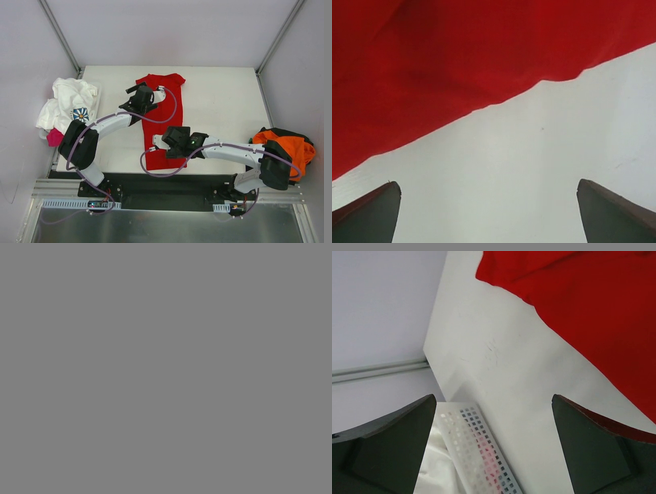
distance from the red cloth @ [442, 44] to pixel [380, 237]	11.7 cm.
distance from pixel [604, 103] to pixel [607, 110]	1.6 cm.
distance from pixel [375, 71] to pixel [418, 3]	4.3 cm.
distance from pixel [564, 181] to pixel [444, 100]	22.3 cm.
